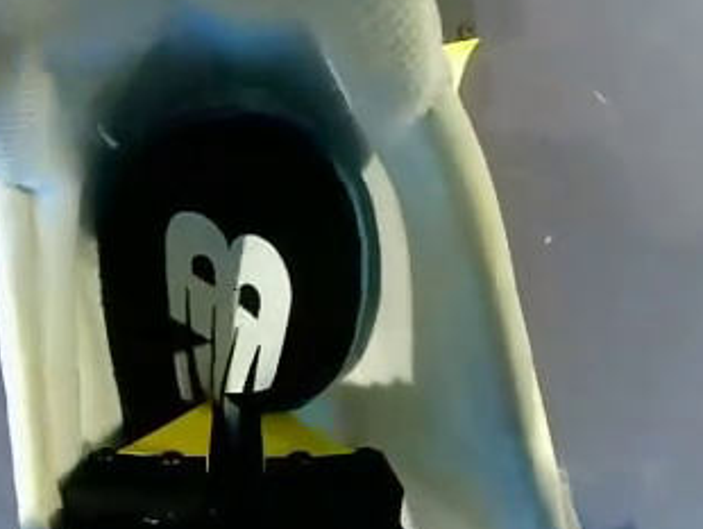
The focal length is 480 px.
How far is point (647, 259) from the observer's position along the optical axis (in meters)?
0.169

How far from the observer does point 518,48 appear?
15.3cm

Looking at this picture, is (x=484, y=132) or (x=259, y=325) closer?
(x=259, y=325)

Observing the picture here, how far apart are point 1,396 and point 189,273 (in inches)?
3.74

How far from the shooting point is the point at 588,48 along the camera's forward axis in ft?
0.523

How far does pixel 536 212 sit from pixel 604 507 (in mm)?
139

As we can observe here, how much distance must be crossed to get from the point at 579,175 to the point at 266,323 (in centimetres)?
12.5

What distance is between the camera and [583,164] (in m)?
0.160

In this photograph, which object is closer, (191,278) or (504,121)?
(191,278)

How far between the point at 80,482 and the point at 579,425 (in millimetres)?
172

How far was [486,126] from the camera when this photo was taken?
0.152 m

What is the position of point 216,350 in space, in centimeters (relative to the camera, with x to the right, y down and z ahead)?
(-3.1, 2.0, 10.6)

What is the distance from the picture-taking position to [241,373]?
10.8 centimetres

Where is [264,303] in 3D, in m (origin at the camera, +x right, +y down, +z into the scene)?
(-0.019, 0.009, 0.105)

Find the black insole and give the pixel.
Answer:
(243, 255)

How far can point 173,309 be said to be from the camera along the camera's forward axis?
0.102m

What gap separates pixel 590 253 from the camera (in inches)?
6.40
